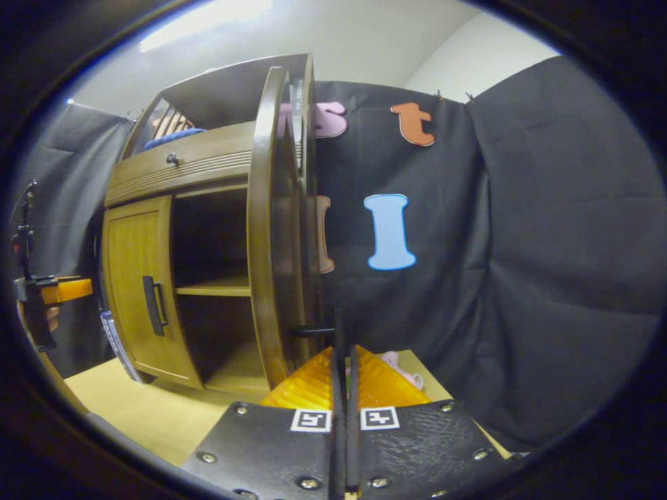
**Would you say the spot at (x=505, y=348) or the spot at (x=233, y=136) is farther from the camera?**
The spot at (x=505, y=348).

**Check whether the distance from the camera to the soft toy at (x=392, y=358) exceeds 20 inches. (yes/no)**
Yes.

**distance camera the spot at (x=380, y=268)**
30.8 inches.

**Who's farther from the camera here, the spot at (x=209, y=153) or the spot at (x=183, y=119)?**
The spot at (x=183, y=119).

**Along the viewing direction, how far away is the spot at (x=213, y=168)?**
14.2 inches.

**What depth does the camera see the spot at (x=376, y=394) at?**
3.0 inches.

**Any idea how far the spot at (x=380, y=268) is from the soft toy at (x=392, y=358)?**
14.0 inches.

